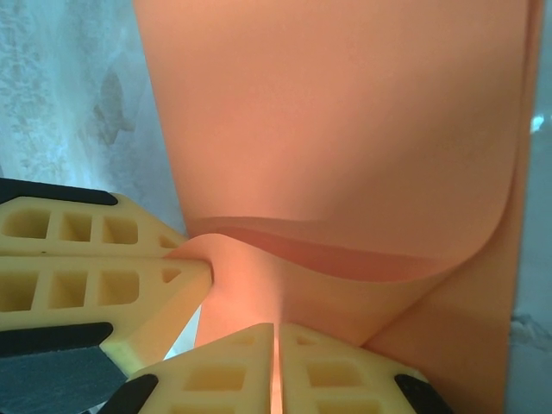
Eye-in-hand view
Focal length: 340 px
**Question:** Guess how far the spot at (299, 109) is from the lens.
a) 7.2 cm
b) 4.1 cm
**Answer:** a) 7.2 cm

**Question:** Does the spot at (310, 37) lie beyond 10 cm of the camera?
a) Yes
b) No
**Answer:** b) No

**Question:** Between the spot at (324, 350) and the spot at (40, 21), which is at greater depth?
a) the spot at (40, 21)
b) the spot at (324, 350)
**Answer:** a) the spot at (40, 21)

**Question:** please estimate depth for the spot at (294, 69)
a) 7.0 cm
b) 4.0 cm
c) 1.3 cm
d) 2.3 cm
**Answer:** a) 7.0 cm

